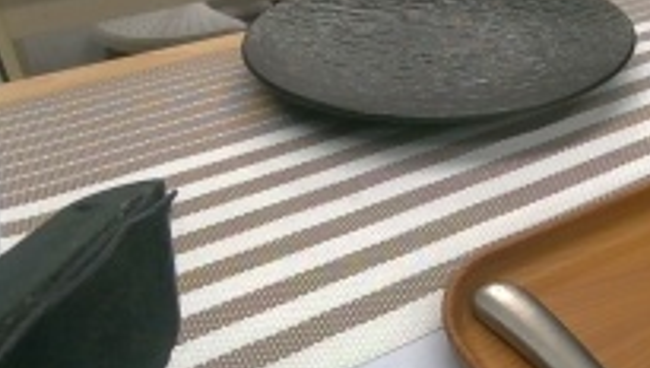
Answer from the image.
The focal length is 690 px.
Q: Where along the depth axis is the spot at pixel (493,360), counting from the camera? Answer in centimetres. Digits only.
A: 19.6
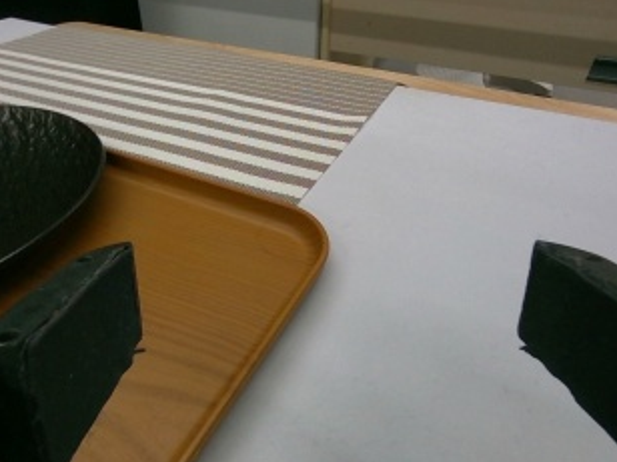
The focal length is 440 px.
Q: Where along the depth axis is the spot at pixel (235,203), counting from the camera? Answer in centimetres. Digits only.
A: 24.0
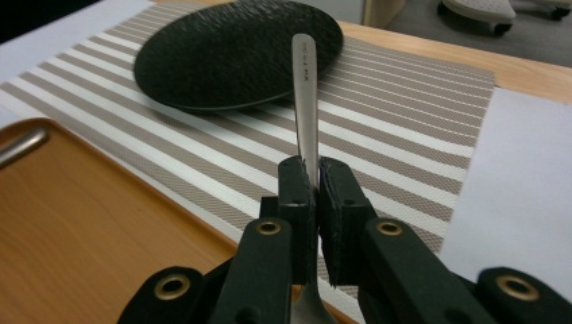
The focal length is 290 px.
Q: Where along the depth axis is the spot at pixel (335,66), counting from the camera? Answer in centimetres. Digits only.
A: 29.1
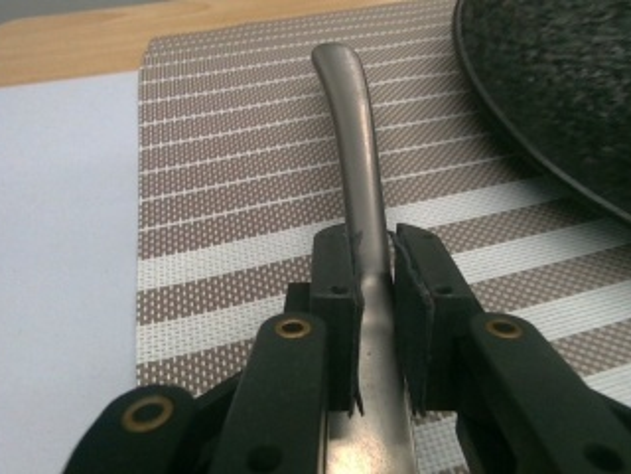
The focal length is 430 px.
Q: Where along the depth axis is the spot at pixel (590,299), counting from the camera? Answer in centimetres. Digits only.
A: 12.3
